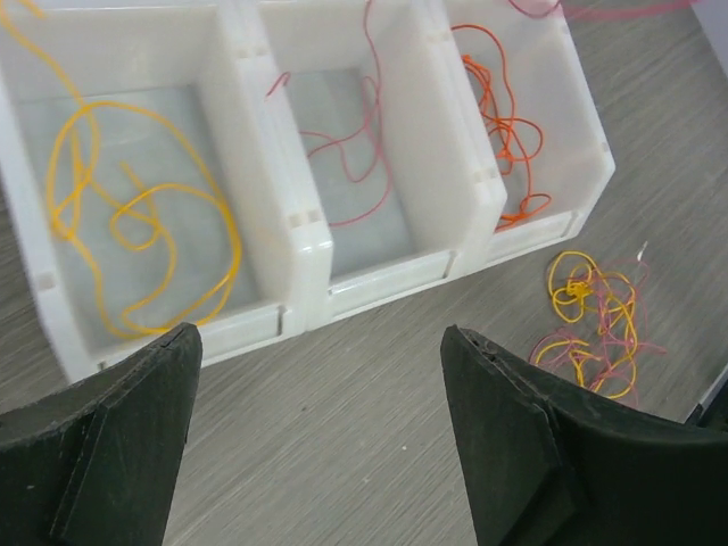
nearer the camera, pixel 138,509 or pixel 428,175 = pixel 138,509
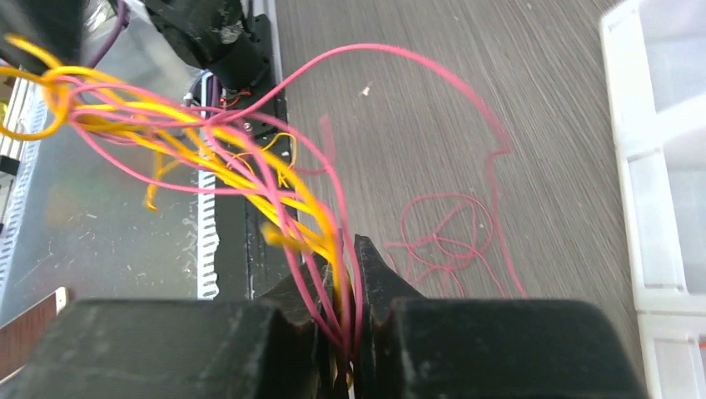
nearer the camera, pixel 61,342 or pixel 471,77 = pixel 61,342
